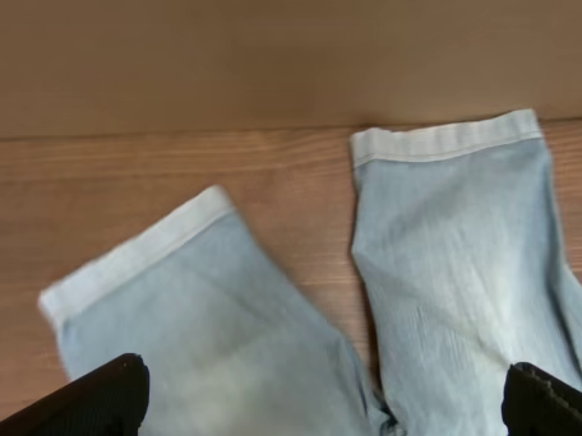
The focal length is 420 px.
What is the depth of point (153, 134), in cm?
44.1
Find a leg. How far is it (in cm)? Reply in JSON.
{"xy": [481, 306], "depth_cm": 39.3}
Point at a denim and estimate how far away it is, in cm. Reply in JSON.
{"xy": [186, 300], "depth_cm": 39.8}
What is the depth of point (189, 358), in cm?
38.4
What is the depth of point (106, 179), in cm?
43.1
